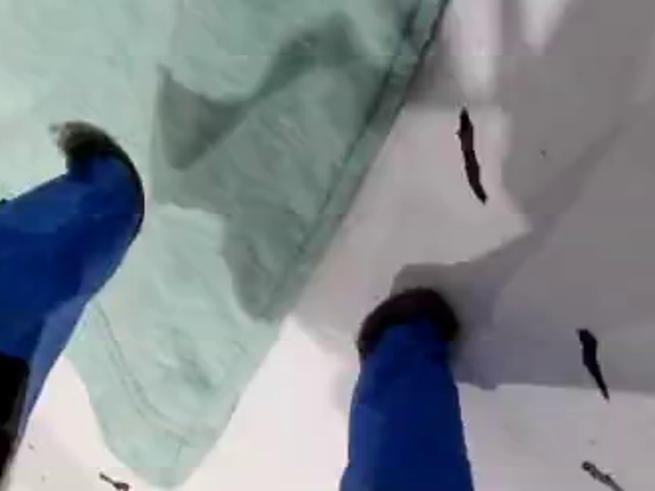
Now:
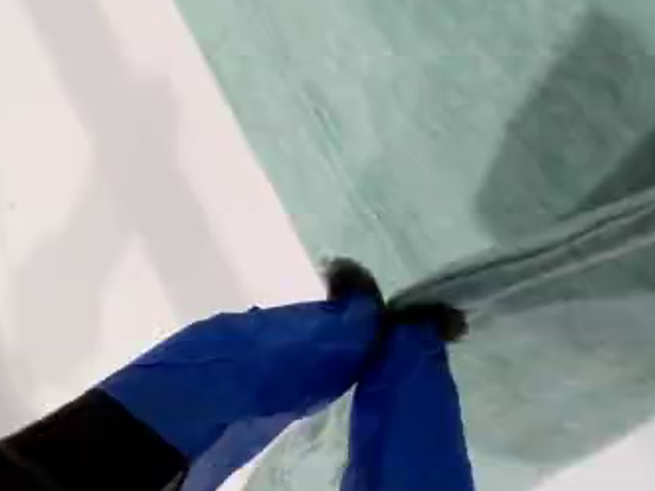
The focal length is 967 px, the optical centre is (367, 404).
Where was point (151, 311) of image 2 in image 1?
out of view
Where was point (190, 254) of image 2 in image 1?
out of view
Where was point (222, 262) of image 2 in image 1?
out of view
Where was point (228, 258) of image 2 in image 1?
out of view
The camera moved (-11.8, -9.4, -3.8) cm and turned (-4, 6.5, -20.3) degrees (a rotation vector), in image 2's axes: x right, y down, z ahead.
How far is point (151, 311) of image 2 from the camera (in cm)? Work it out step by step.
Same point in image 1: out of view, so can't triangulate
Estimated depth ≈ 35.6 cm
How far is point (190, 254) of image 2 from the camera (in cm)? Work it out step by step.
Same point in image 1: out of view, so can't triangulate
Estimated depth ≈ 33.1 cm
